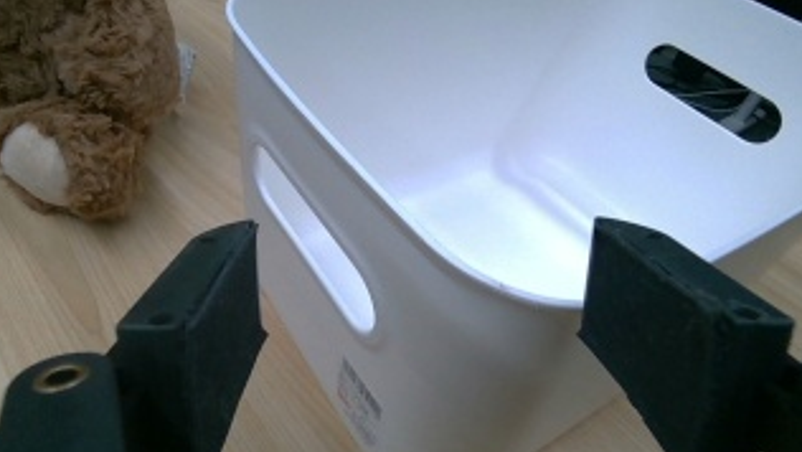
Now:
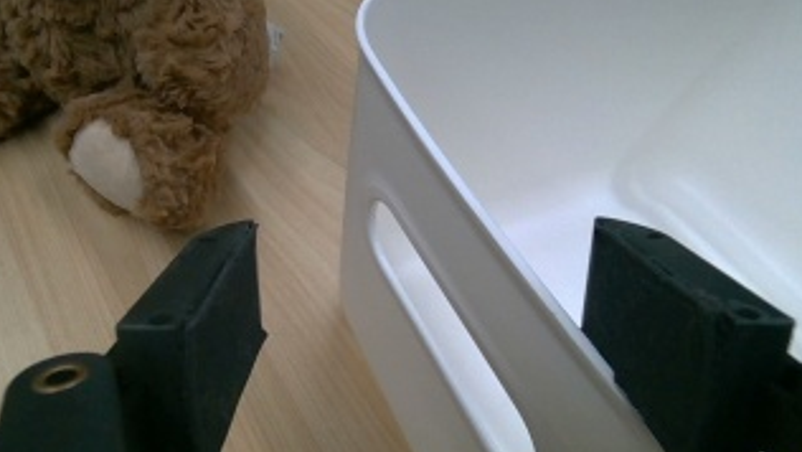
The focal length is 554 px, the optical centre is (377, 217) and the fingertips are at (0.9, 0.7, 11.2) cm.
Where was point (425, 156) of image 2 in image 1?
[298, 116]
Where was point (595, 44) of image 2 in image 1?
[450, 37]
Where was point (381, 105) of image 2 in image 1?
[256, 70]
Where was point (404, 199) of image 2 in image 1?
[281, 143]
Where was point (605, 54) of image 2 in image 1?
[461, 46]
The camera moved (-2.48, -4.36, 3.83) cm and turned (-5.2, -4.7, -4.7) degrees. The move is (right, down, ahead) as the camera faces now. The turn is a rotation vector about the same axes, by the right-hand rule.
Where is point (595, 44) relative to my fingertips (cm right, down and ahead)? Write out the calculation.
Match in image 1: (450, 37)
Lens distortion: small
Without the rotation = (450, 37) rotated by (5.2, 4.7, 4.7) degrees = (518, -15)
Parallax in x = 518 - 595 = -77 px
Pixels from centre = 518 - 377 = 141 px
Depth = (focal length × move right - pixels from centre × move ahead) / parallax = (554 × (-2.48) - 141 × 3.83) / (-77) = (-1373.92 - 540.03) / (-77) = -1913.95 / (-77) = 24.9 cm
Right of the camera = (x - centre x) × depth / focal length = (595 - 377) × 24.9 / 554 = 9.8 cm
Down from the camera = (y - centre y) × depth / focal length = (44 - 217) × 24.9 / 554 = -7.8 cm
Offset = (right, down, depth) - fingertips = (9.8, -7.8, 24.9) - (0.9, 0.7, 11.2) = (8.9, -8.5, 13.7) cm
Between the fingers? no
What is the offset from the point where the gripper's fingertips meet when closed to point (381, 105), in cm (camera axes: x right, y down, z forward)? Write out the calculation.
Match in image 1: (256, 70)
Lens distortion: small
Without the rotation = (256, 70) rotated by (5.2, 4.7, 4.7) degrees = (315, 9)
Parallax in y = 9 - 105 = -96 px
Pixels from centre = 9 - 217 = -208 px
Depth = (focal length × move down - pixels from centre × move ahead) / parallax = (554 × (-4.36) - (-208) × 3.83) / (-96) = (-2415.44 - (-796.64)) / (-96) = -1618.8 / (-96) = 16.9 cm
Right of the camera = (x - centre x) × depth / focal length = (381 - 377) × 16.9 / 554 = 0.1 cm
Down from the camera = (y - centre y) × depth / focal length = (105 - 217) × 16.9 / 554 = -3.4 cm
Offset = (right, down, depth) - fingertips = (0.1, -3.4, 16.9) - (0.9, 0.7, 11.2) = (-0.8, -4.1, 5.7) cm
Between the fingers? no
